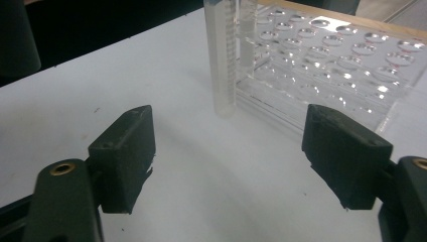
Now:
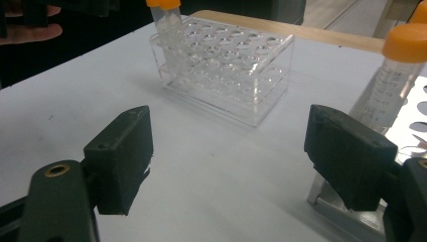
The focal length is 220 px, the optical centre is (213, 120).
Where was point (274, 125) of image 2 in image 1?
hidden
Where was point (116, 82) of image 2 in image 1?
[169, 73]
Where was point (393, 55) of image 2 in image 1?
out of view
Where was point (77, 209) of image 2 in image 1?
on the gripper
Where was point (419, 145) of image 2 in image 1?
out of view
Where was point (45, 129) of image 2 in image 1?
[90, 124]
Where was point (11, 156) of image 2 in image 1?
[53, 154]
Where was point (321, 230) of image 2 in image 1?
out of view
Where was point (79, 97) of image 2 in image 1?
[127, 87]
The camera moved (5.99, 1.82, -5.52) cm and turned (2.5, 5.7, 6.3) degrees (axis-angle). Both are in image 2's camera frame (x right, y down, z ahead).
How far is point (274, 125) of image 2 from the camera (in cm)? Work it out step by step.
Same point in image 1: hidden, so can't triangulate
Estimated depth ≈ 24.3 cm
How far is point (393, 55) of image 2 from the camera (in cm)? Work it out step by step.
Same point in image 1: out of view, so can't triangulate
Estimated depth ≈ 10.6 cm
